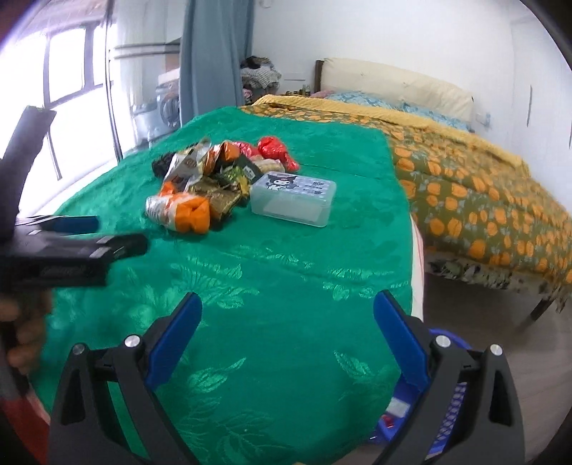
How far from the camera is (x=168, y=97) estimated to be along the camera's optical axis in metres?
1.935

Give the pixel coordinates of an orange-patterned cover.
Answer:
(483,186)

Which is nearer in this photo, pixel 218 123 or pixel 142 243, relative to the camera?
pixel 142 243

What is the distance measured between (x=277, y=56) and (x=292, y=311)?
9.151 ft

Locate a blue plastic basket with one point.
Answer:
(454,406)

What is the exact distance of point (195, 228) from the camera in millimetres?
204

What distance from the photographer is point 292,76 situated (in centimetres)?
204.4

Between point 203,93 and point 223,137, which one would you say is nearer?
point 223,137

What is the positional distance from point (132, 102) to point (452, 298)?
366.9 centimetres

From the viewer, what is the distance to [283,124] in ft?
2.092

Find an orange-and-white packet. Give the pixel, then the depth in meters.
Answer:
(186, 211), 0.201 meters

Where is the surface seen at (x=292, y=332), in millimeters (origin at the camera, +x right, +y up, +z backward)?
(4, -64, -135)

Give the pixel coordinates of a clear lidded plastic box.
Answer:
(293, 198)

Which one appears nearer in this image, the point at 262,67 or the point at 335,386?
the point at 335,386

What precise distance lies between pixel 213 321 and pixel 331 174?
29.3 centimetres

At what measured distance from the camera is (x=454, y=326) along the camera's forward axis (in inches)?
22.49

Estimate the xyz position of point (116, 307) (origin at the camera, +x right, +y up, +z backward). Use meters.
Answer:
(-0.141, -0.060, -0.136)

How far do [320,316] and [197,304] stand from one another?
8.3cm

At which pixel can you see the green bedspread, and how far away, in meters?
(286, 250), 0.199 meters

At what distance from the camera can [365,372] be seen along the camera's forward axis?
0.366 feet

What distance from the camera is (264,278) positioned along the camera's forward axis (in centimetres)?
17.2

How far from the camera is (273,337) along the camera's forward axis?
0.435ft
